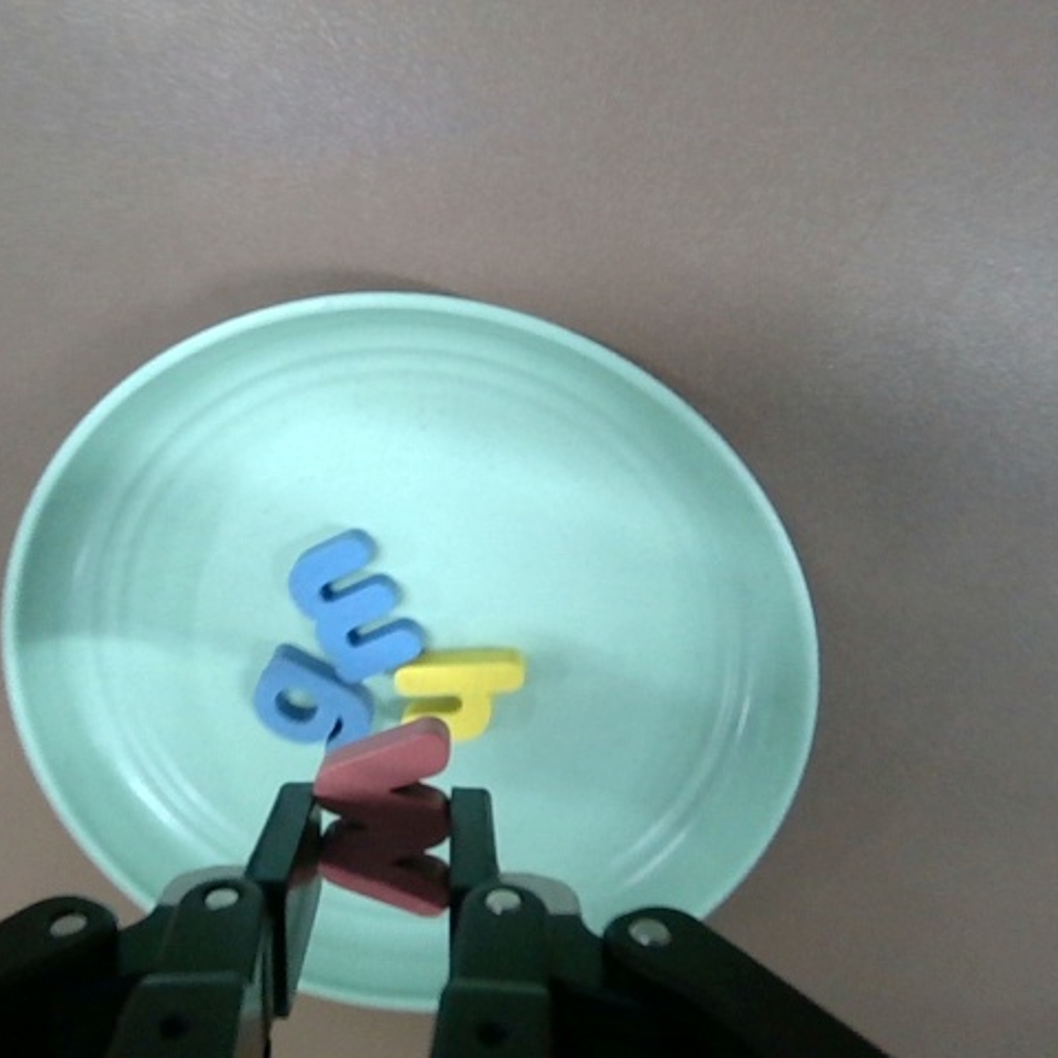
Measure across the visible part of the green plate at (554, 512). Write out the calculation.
Actual size ≈ 19.0 cm
Edge pixels: (6, 586), (812, 625)
Size in the image = √((812 − 6)² + (625 − 586)²) = 807 px
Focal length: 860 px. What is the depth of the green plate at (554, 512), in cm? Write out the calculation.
Distance = focal length × actual size ÷ size in the image = 860 × 19.0 ÷ 807 = 20.2 cm
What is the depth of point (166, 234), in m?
0.200
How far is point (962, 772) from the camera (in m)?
0.235
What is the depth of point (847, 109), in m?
0.180
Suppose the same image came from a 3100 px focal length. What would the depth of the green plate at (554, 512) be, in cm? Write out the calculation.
Distance = focal length × actual size ÷ size in the image = 3100 × 19.0 ÷ 807 = 73.0 cm
